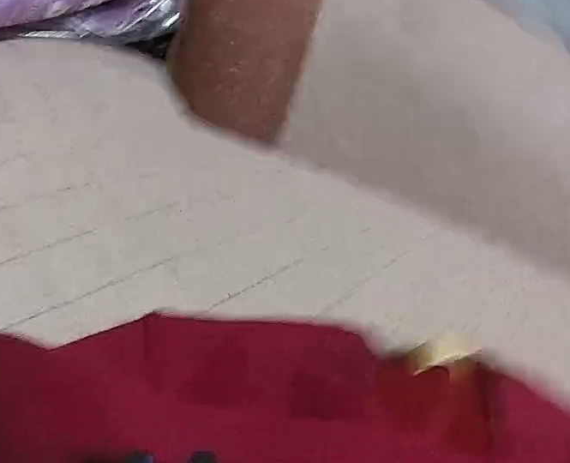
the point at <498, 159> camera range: 47.9 cm
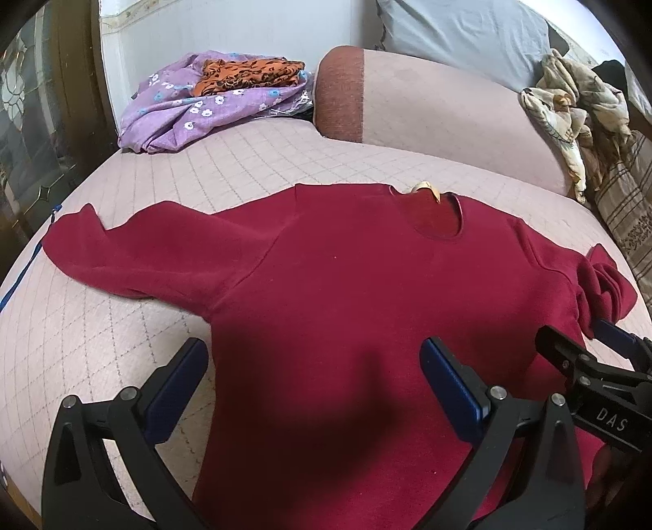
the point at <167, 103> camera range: 37.5 cm
